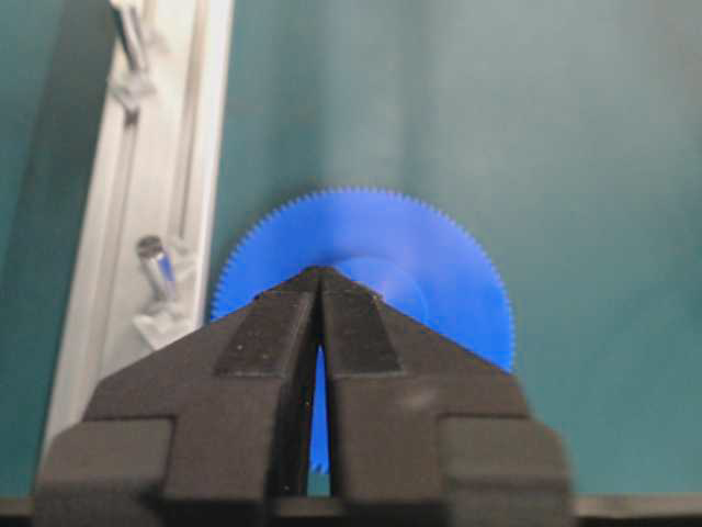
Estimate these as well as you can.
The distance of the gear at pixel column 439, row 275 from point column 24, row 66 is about 28 cm.
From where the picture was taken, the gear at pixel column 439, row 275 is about 37 cm away.
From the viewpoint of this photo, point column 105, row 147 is 37 cm away.
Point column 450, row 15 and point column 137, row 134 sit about 22 cm from each other.
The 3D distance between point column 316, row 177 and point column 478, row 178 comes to 9 cm.
